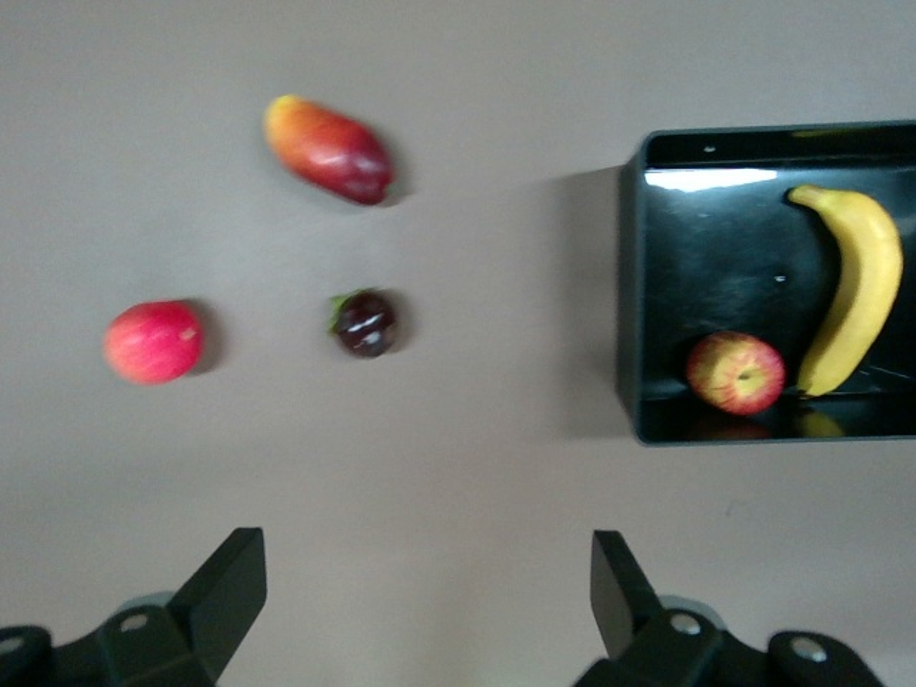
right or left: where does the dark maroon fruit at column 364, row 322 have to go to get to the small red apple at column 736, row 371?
right
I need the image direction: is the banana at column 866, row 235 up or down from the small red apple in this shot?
up
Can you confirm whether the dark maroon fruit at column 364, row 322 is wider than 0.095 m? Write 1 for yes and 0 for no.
0
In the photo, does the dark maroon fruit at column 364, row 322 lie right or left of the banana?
left
